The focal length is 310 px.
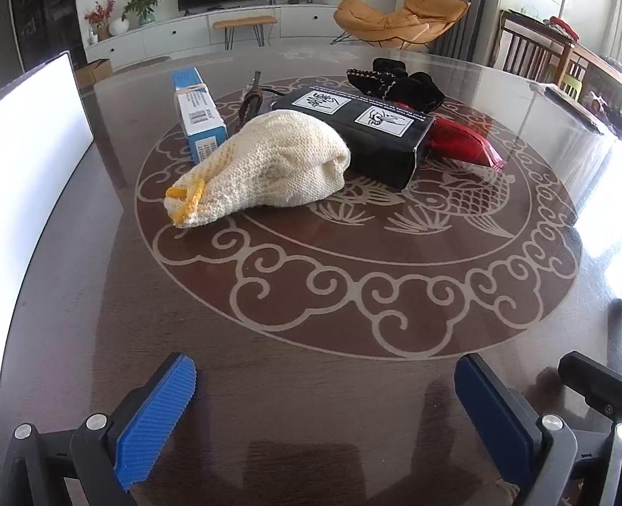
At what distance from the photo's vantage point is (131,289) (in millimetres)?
137

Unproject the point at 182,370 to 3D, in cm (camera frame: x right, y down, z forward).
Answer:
(-4.7, 4.2, 9.9)

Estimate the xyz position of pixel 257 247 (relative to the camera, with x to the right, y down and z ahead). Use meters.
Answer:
(-0.027, -0.003, 0.155)

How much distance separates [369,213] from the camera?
0.173 m

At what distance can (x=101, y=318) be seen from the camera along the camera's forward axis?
0.126 meters

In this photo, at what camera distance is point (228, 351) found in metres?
0.120

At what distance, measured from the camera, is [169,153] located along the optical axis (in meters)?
0.214

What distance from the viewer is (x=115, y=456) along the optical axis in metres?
0.052

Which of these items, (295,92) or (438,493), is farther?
(295,92)

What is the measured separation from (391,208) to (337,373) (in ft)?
0.337

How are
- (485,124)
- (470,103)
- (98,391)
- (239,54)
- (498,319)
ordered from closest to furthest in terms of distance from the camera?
(98,391) < (498,319) < (485,124) < (470,103) < (239,54)

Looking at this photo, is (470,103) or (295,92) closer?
(295,92)

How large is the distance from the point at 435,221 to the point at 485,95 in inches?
12.64

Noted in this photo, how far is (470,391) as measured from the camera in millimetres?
90

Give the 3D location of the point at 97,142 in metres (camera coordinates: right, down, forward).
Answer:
(-0.212, -0.112, 0.240)

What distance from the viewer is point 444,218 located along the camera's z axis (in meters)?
0.174

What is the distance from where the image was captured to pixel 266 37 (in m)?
2.142

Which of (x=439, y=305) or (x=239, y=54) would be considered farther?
(x=239, y=54)

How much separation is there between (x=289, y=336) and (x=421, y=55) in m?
0.560

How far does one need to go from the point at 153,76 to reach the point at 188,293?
405 millimetres

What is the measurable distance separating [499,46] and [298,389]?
260.3cm

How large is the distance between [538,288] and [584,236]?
9.7 centimetres

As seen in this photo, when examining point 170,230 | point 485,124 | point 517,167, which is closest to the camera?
point 170,230
